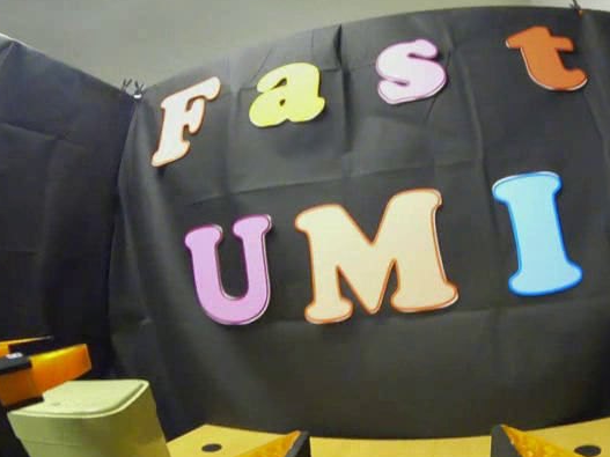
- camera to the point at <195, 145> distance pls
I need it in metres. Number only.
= 1.210
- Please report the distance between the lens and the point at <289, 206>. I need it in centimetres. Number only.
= 96.2
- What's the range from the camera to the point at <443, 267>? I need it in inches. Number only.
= 29.3
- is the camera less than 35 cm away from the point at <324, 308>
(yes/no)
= No.
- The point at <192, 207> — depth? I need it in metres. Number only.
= 1.130
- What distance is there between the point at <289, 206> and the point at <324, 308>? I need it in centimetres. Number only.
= 30.1
